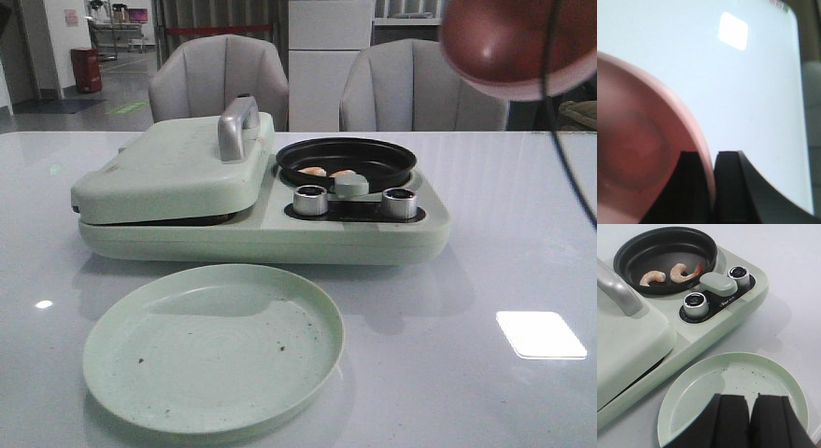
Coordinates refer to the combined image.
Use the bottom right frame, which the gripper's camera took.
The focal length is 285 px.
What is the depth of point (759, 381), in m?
0.40
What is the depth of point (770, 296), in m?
0.51
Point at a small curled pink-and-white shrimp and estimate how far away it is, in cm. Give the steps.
Location: (652, 277)
Opposite edges: (640, 281), (664, 274)
Span in pixels = √((664 - 640)² + (281 - 274)²) = 25 px
Physical span ≈ 4.1 cm
Distance from the camera = focal length × physical span / span in pixels = 285 × 4.1 / 25 = 46.7 cm
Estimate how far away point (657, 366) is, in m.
0.35
